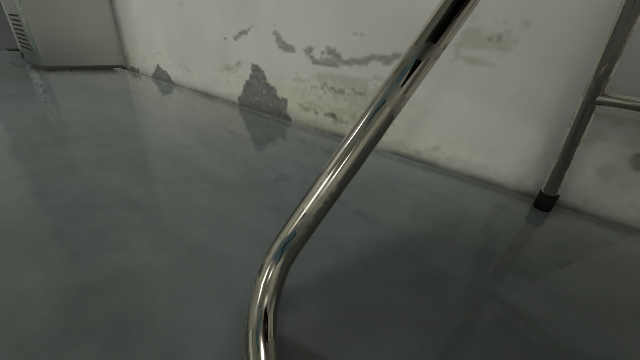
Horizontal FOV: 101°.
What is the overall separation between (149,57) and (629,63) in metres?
1.519

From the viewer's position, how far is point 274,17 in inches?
27.96

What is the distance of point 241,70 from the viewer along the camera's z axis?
2.813 feet

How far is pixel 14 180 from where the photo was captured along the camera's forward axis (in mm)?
398

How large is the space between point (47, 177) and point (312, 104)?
0.547 meters

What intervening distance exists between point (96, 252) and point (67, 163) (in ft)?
0.910

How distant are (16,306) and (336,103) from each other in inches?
24.40

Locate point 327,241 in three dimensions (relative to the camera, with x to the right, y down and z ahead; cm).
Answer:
(0.9, 7.7, 33.5)

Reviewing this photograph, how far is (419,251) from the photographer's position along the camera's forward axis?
13.09 inches

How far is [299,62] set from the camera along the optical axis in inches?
27.83

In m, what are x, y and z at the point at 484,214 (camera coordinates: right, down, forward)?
(0.261, 0.055, 0.423)

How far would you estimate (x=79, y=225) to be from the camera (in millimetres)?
323

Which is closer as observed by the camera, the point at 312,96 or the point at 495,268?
the point at 495,268

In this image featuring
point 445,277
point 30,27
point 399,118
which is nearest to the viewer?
point 445,277

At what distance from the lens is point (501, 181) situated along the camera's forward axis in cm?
50.7

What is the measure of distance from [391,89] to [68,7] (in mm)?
1649

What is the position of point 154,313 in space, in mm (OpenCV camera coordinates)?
(-144, 116, 232)

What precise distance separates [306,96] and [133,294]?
602 millimetres

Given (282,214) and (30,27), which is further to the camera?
(30,27)

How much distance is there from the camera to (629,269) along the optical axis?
1.100ft

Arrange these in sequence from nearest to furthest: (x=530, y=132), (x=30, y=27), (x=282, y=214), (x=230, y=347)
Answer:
(x=230, y=347), (x=282, y=214), (x=530, y=132), (x=30, y=27)

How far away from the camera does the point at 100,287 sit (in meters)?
0.251

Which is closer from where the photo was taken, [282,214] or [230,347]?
[230,347]
